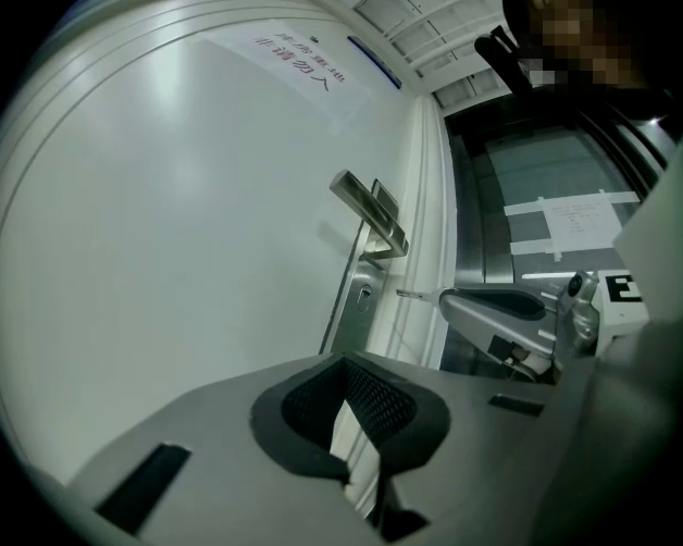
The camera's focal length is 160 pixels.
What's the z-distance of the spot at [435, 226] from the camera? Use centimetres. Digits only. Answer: 32
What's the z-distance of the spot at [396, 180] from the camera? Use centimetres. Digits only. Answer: 31
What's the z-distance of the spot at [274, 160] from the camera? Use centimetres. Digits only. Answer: 16
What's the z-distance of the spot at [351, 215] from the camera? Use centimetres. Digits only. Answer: 23
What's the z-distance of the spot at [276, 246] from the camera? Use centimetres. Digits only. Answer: 16
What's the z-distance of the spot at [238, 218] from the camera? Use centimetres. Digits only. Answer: 14
